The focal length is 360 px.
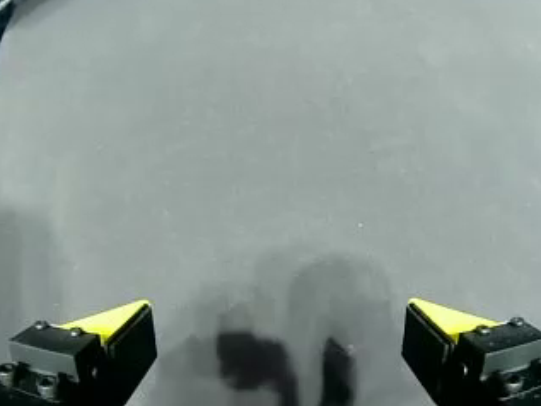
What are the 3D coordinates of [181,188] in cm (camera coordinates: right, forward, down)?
(-6.6, 26.4, -1.0)

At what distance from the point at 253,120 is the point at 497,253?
0.220 meters

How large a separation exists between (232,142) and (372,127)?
112mm

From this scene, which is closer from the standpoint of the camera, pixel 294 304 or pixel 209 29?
pixel 294 304

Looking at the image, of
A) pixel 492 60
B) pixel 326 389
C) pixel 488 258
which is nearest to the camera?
pixel 326 389

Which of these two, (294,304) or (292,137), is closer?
(294,304)

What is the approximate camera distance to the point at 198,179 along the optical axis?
0.266 metres

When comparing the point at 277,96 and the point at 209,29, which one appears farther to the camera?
the point at 209,29

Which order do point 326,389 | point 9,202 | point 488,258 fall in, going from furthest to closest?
point 9,202 > point 488,258 > point 326,389

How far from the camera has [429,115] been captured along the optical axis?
281 mm

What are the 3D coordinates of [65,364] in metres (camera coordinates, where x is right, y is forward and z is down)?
(-0.044, 0.064, 0.036)

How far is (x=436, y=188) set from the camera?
0.257m

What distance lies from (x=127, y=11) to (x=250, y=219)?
0.936 feet

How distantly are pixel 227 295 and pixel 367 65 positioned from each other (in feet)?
0.751

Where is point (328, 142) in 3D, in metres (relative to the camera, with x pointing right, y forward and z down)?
(0.045, 0.274, -0.047)

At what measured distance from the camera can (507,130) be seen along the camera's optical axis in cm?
27.4

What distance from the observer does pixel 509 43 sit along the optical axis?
31.5cm

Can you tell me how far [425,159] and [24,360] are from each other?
11.01 inches

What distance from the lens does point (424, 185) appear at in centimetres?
25.8

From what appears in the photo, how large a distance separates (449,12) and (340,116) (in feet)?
0.694

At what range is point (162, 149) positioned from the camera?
10.88 inches

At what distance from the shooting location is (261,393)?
0.689 ft

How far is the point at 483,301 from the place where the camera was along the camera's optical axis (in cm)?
22.4
